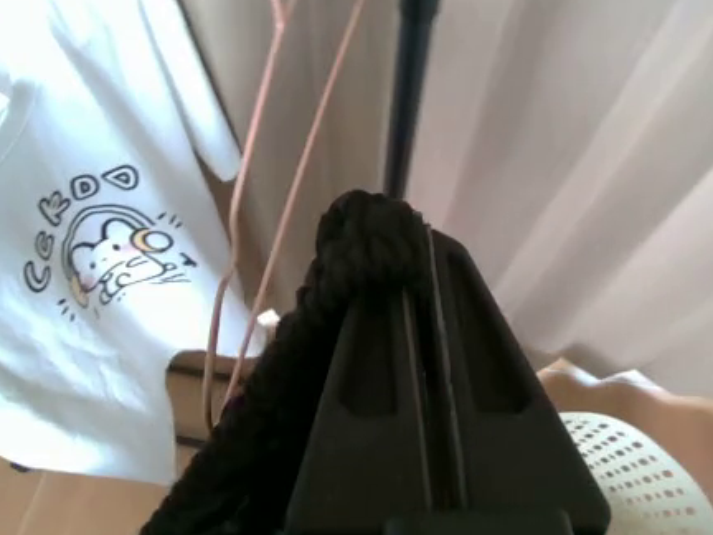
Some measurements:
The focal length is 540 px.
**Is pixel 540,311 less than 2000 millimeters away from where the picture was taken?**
Yes.

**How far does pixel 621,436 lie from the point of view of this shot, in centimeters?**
About 102.4 centimeters.

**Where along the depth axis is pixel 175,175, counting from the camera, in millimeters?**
About 646 millimeters.

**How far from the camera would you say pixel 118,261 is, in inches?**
About 27.5 inches.

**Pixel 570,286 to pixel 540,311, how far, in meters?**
About 0.131 meters.

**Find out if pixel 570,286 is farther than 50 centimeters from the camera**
Yes.

